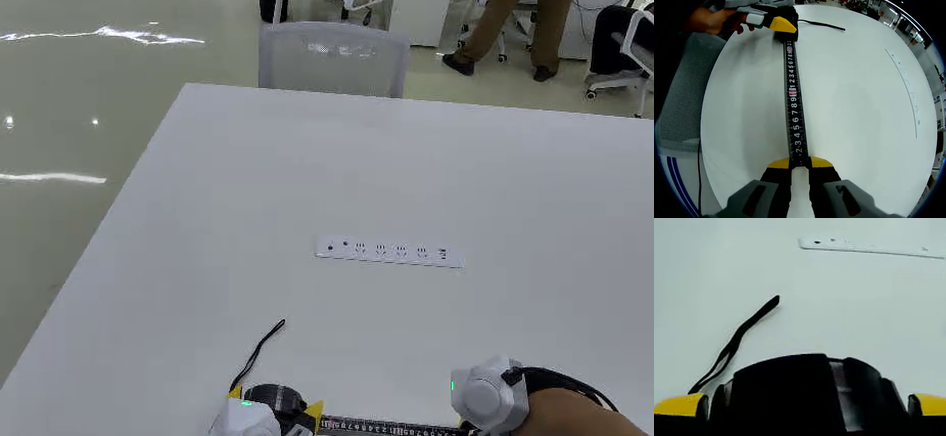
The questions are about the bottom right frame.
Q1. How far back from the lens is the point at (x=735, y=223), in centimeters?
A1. I'd say 43.9cm.

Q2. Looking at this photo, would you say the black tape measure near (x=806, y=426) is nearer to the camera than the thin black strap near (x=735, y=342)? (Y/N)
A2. Y

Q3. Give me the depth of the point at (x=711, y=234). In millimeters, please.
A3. Estimated at 390mm.

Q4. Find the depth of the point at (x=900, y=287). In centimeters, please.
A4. 29.2cm from the camera.

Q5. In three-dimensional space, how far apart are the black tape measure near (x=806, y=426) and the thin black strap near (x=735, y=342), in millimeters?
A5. That's roughly 140mm.

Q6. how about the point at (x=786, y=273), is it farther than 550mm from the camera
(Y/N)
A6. N

